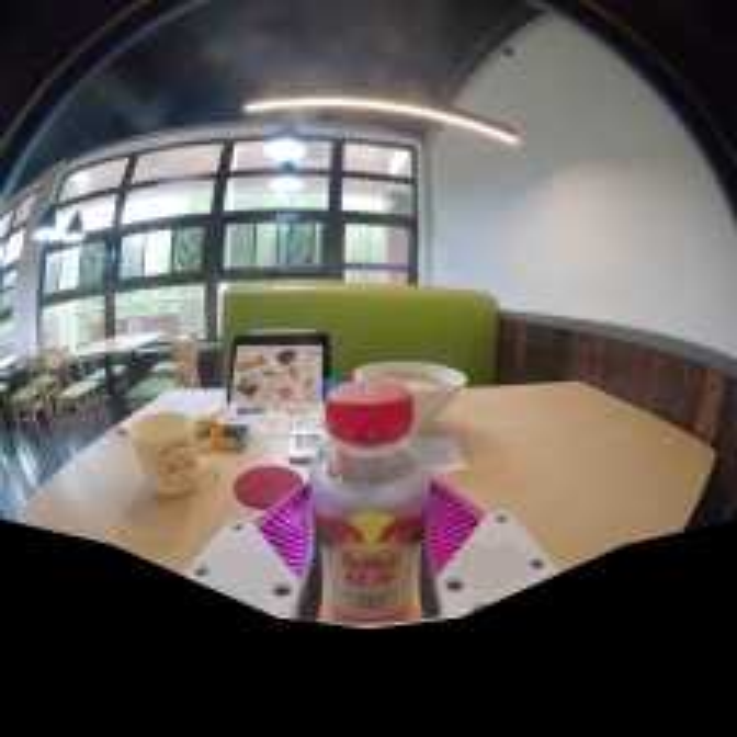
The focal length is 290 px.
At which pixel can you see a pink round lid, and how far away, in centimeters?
(268, 488), 31.4 centimeters

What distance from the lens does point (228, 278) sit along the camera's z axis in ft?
8.698

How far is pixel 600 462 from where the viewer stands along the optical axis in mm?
327

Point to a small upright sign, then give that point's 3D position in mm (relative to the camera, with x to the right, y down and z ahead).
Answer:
[278, 380], at (-210, 30, 631)

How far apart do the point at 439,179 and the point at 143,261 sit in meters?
3.291

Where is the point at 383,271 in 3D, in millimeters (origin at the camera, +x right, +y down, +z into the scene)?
(141, -1040, 3018)

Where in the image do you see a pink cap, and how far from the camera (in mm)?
[373, 412], 94 mm

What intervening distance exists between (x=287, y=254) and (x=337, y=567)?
10.037 ft

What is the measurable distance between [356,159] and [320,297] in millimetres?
2520

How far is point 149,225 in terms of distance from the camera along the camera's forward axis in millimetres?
2165

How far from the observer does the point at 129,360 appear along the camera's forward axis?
2195 millimetres

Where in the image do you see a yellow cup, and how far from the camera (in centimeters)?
[162,452], 24.6 centimeters

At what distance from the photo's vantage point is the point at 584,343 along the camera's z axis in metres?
0.805

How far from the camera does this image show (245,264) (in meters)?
2.673

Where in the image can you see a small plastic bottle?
(373, 521)

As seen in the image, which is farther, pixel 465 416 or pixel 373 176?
pixel 373 176

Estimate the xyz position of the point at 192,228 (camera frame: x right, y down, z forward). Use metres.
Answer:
(-1.920, -1.492, 2.385)

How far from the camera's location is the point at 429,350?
4.280ft

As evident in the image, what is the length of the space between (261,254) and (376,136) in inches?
75.25

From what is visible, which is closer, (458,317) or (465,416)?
(465,416)

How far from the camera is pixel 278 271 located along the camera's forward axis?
2770mm

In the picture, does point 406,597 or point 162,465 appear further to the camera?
point 162,465

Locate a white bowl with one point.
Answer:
(412, 386)
